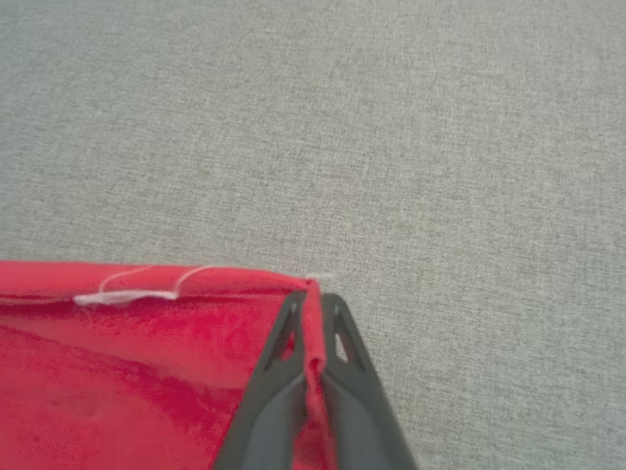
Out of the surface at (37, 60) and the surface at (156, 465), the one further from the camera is the surface at (37, 60).
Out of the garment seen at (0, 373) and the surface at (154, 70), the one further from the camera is the surface at (154, 70).
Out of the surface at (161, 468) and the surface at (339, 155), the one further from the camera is the surface at (339, 155).
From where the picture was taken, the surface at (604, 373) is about 16 cm away.
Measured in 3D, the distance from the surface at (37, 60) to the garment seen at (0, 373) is 18 cm.
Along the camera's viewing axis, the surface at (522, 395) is 15 cm out.
